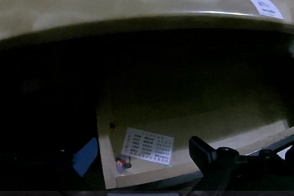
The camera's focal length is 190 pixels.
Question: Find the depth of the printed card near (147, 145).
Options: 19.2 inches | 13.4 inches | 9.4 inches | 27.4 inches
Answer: 13.4 inches

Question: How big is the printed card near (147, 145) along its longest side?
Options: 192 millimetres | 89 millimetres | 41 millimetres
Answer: 89 millimetres

